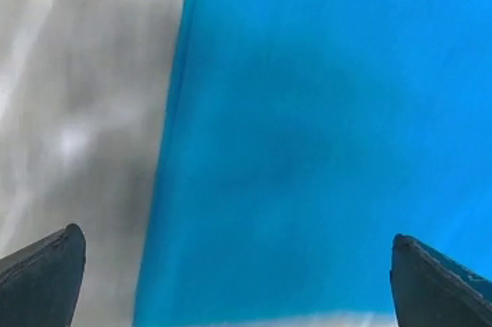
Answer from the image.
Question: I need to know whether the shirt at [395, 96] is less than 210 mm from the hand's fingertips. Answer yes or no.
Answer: Yes

